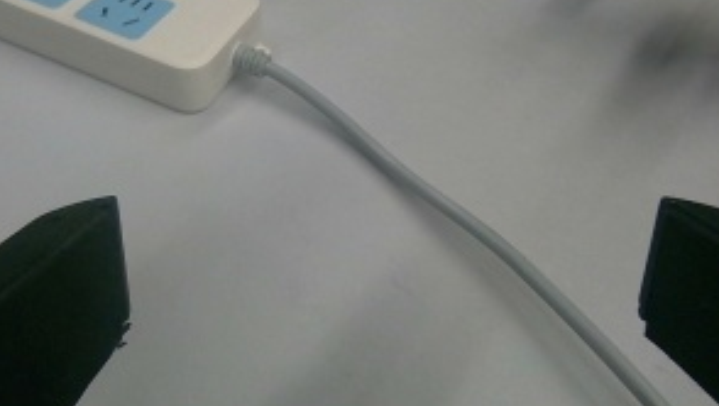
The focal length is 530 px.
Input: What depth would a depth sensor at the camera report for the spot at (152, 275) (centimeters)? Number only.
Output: 20.2
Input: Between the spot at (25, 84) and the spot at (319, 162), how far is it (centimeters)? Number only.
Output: 14.4
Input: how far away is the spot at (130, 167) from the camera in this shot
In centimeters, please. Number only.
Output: 22.7
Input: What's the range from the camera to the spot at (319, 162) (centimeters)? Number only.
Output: 24.9
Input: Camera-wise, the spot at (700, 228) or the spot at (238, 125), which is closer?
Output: spot at (700, 228)
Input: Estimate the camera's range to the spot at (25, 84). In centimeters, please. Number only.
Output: 24.1
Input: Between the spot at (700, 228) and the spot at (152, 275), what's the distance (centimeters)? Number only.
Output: 18.1
